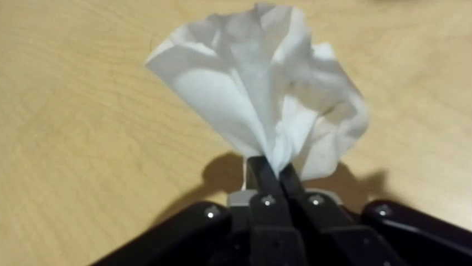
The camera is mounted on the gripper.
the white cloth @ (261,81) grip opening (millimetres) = 52
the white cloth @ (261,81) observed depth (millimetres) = 153
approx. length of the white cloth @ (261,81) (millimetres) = 76
